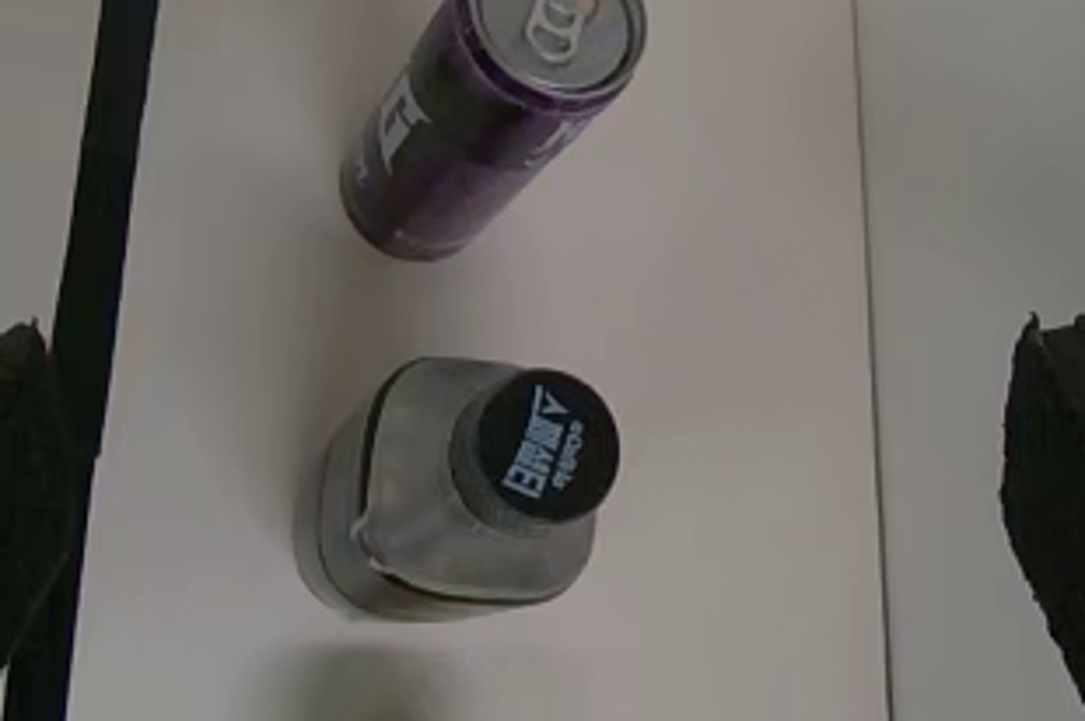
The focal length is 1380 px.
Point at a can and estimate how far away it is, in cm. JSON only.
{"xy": [537, 36], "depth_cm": 38.9}
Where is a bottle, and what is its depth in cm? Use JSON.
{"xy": [449, 502], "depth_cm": 35.0}
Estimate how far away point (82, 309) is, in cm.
46.0
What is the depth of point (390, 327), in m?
0.503
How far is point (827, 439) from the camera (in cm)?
56.7
